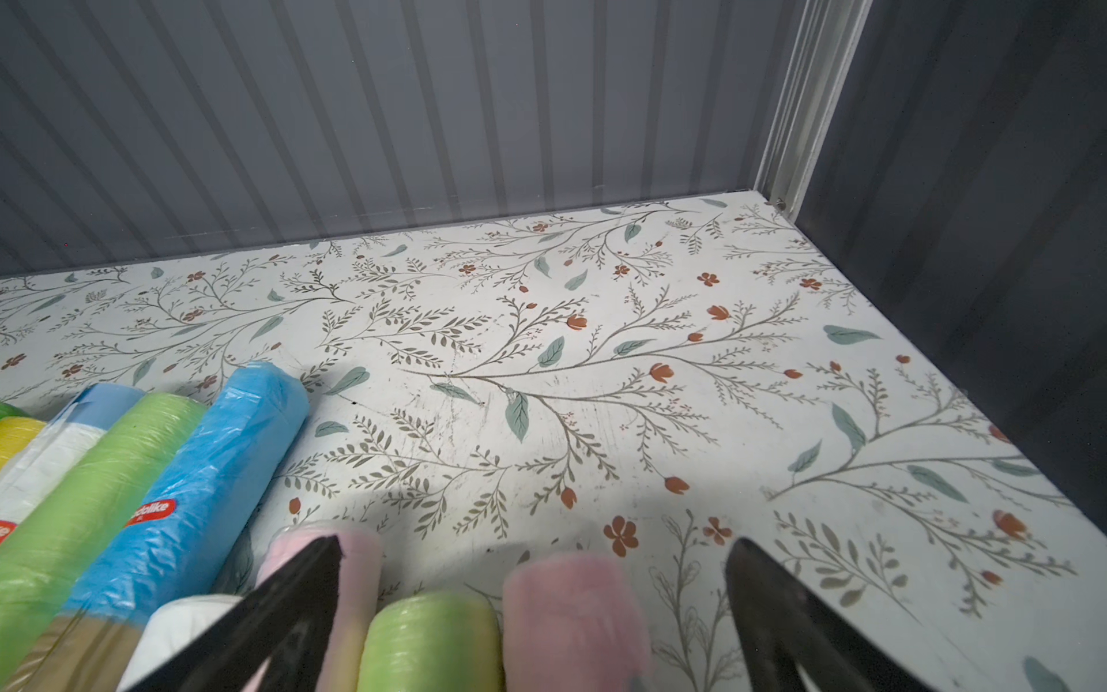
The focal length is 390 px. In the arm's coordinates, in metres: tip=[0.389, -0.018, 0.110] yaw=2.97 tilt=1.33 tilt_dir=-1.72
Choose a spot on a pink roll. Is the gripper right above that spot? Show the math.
Pink roll: at (575, 617)
Spot straight below the gripper: (551, 630)
Offset right in the picture ~ 0.009 m
Offset up in the picture ~ 0.004 m
Picture right, in the arm's axes = (cos(yaw), sin(yaw)) = (cos(2.97), sin(2.97)) = (-0.985, 0.171)
Picture up, in the arm's axes = (-sin(yaw), cos(yaw)) = (-0.171, -0.985)
Move = offset right * picture right + offset up * picture up = 0.009 * (-0.985, 0.171) + 0.004 * (-0.171, -0.985) = (-0.010, -0.002) m
Target = tip + move = (0.389, -0.018) + (-0.010, -0.002) = (0.379, -0.020) m
Distance to move = sqrt((-0.010)**2 + (-0.002)**2) = 0.010 m
Lined up (within 0.02 m)? 0.010 < 0.02, so yes
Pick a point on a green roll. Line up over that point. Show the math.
Green roll: at (431, 640)
Spot straight below the gripper: (551, 630)
Offset right in the picture ~ -0.041 m
Offset up in the picture ~ -0.001 m
Picture right, in the arm's axes = (cos(yaw), sin(yaw)) = (cos(2.97), sin(2.97)) = (-0.985, 0.171)
Picture up, in the arm's axes = (-sin(yaw), cos(yaw)) = (-0.171, -0.985)
Move = offset right * picture right + offset up * picture up = -0.041 * (-0.985, 0.171) + (-0.001) * (-0.171, -0.985) = (0.041, -0.006) m
Target = tip + move = (0.389, -0.018) + (0.041, -0.006) = (0.430, -0.024) m
Distance to move = sqrt(0.041**2 + (-0.006)**2) = 0.041 m
Lined up before the move (within 0.02 m)? 0.041 >= 0.02, so no
